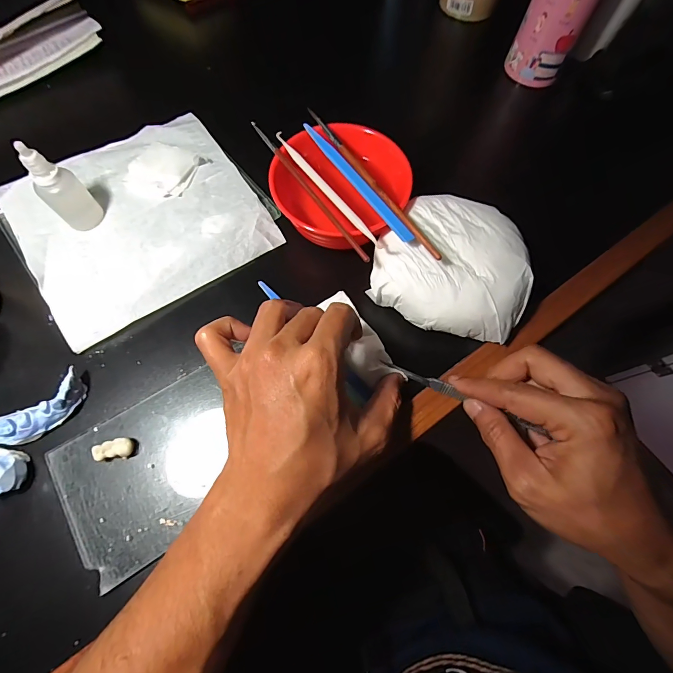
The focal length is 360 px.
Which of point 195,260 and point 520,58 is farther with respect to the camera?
point 520,58

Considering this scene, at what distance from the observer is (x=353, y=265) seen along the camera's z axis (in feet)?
1.112

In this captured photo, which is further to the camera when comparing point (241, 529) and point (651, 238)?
point (651, 238)

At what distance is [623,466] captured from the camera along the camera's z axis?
191 millimetres

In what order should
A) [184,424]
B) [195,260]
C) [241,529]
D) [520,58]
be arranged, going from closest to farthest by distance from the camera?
[241,529]
[184,424]
[195,260]
[520,58]

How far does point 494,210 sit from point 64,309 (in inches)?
13.71

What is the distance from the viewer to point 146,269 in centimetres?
29.6

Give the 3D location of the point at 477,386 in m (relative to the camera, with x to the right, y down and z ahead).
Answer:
(0.096, 0.034, 0.245)

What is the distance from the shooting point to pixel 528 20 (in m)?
0.362

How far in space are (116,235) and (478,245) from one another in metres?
0.296

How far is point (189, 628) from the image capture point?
17.1 cm

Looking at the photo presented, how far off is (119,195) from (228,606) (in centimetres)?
32.8

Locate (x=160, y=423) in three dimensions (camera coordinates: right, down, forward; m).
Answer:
(-0.127, 0.063, 0.261)

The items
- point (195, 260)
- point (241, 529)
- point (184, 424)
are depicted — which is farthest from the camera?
point (195, 260)

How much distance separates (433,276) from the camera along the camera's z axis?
26.4 centimetres

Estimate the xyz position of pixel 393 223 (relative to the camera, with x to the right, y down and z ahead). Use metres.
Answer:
(0.042, -0.083, 0.265)

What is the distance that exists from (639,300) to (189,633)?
1020 mm

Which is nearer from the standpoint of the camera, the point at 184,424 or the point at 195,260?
the point at 184,424

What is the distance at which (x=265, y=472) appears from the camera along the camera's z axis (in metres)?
0.193

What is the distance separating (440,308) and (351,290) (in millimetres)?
96

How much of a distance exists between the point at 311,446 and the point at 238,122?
0.535 m

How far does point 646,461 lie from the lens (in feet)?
3.326

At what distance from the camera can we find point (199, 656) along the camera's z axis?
173mm
